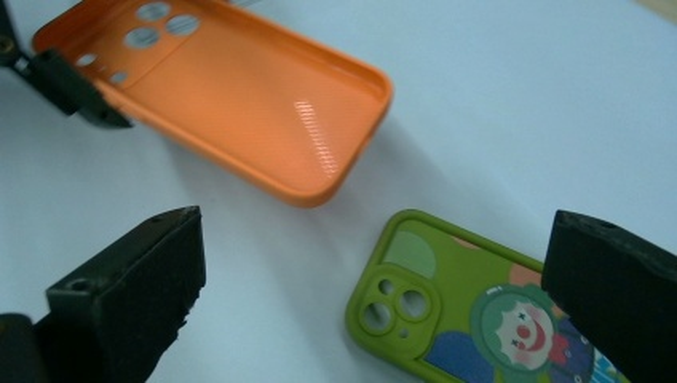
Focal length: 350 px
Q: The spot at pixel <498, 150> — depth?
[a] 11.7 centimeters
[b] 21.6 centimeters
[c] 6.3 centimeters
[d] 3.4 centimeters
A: [b]
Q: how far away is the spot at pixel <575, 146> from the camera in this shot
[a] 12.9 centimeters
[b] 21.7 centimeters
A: [b]
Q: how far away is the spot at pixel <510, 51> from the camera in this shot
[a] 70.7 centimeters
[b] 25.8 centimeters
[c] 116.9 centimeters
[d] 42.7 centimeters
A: [b]
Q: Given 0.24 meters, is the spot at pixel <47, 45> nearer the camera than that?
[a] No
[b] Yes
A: [b]
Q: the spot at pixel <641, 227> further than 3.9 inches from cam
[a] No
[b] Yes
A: [b]
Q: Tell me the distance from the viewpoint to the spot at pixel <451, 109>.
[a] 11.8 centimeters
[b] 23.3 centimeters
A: [b]
